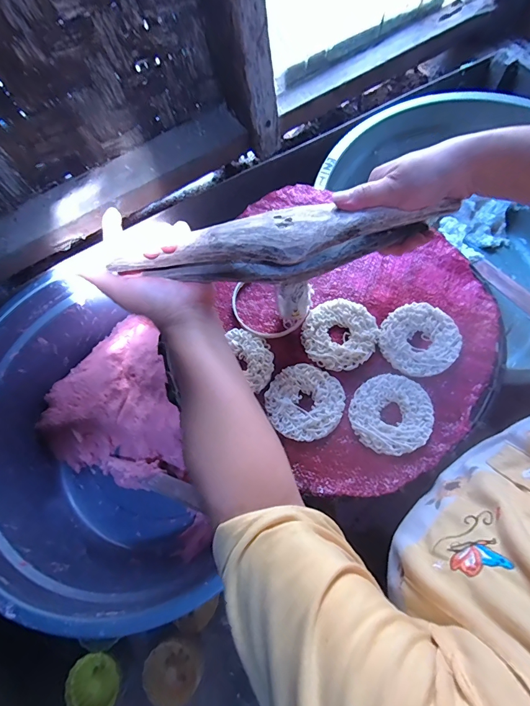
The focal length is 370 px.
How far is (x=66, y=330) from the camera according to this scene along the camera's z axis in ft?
1.747

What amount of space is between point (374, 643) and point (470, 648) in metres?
0.041

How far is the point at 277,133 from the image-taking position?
0.558m

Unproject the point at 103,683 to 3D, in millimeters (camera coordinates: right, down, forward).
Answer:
(-189, 387, 433)

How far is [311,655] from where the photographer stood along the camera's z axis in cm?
17.4

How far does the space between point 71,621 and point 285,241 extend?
15.54 inches

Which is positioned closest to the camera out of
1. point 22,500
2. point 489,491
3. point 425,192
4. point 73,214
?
point 489,491

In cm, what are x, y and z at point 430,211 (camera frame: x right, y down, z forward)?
(14.6, -12.5, 32.6)

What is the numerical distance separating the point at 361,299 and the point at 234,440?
8.99 inches

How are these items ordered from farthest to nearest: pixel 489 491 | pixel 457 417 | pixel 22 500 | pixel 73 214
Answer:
pixel 73 214 → pixel 22 500 → pixel 457 417 → pixel 489 491

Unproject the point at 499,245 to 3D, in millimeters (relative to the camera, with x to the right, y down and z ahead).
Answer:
(391, -179, 617)

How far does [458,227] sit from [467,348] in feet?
1.017

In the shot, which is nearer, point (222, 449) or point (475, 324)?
point (222, 449)

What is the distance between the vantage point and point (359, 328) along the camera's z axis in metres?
0.401

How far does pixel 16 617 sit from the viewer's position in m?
0.345

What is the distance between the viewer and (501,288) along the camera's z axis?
54.7 centimetres

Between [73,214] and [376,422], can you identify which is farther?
[73,214]

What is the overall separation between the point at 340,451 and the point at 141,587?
264 millimetres

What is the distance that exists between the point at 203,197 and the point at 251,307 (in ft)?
0.643

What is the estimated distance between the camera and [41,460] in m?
0.523

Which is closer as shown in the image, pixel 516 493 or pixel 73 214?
pixel 516 493

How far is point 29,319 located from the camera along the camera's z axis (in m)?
0.485

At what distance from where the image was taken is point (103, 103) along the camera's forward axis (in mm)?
512
